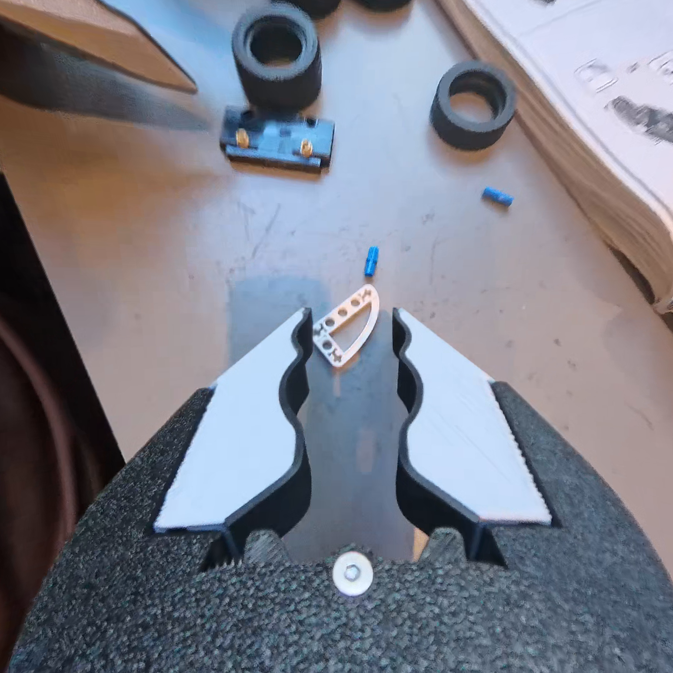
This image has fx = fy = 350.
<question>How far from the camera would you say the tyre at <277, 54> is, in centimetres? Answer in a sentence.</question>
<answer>The tyre at <277, 54> sits 20.0cm from the camera.</answer>
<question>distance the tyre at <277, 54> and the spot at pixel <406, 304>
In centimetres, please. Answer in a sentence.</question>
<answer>The 3D distance between the tyre at <277, 54> and the spot at pixel <406, 304> comes to 15.5cm.</answer>
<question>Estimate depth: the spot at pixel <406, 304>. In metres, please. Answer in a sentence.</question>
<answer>The spot at pixel <406, 304> sits 0.177m from the camera.</answer>
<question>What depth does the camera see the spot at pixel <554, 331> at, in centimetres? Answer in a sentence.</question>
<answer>The z-distance from the camera to the spot at pixel <554, 331> is 17.4cm.</answer>
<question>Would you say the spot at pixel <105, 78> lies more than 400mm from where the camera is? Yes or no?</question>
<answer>No</answer>
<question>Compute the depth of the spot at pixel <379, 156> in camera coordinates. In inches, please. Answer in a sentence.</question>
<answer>The estimated depth of the spot at pixel <379, 156> from the camera is 7.6in.</answer>
